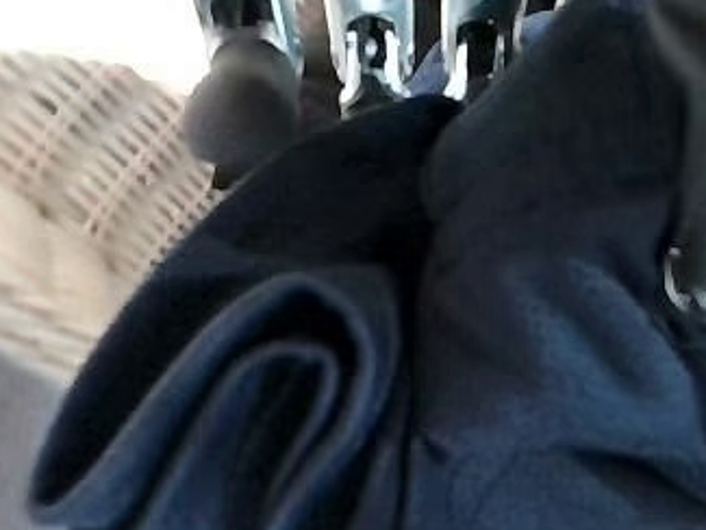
Along the viewing direction, how far away is the spot at (485, 3)? Measure in meters. Format: JSON
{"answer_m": 0.152}
Along the viewing direction, how far away is the spot at (468, 461)? Measure in meters. Format: JSON
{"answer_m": 0.097}
Along the viewing direction, how far away is the spot at (552, 509)? Measure in meters. Format: JSON
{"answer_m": 0.100}
Along the viewing direction, how far away is the spot at (337, 491)? Measure in meters. Format: JSON
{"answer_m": 0.098}
Along the viewing direction, how far away is the spot at (268, 485)? Measure in meters. Format: JSON
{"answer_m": 0.097}
Along the viewing direction, how far away is the spot at (661, 250)? Measure in meters. Format: JSON
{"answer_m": 0.096}
Between the spot at (661, 250) and the spot at (268, 485), what's the distance? Measure in meters. Format: JSON
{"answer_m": 0.065}
Tell me how far into the scene the spot at (170, 446) sits, measured from the camera. Measure in meters. Format: JSON
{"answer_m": 0.092}
